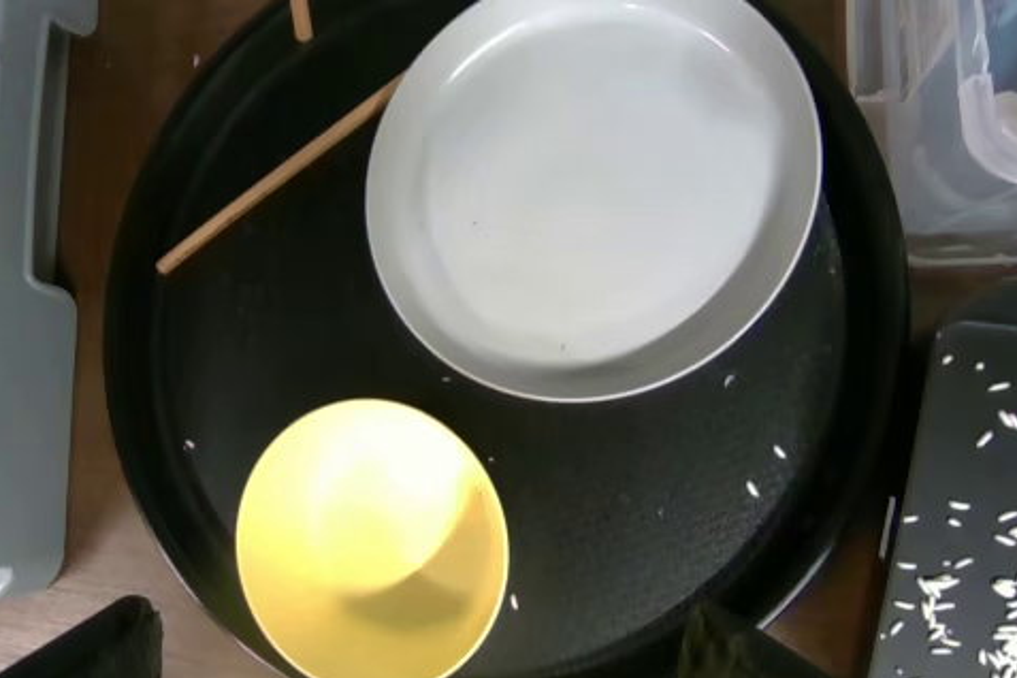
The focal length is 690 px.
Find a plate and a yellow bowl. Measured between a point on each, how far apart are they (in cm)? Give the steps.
Plate: pixel (595, 182), depth ≈ 30.4 cm
Yellow bowl: pixel (372, 529), depth ≈ 32.0 cm
Gap in the image plane ≈ 18.5 cm
Depth gap = 32.0 − 30.4 = 1.6 cm
Distance = √(gap in the image plane² + depth gap²) = √(18.5² + 1.6²) = 18.6 cm
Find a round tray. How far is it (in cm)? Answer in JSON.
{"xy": [263, 337], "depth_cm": 35.7}
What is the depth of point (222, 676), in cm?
35.8
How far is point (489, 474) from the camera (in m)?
0.315
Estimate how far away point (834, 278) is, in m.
0.273
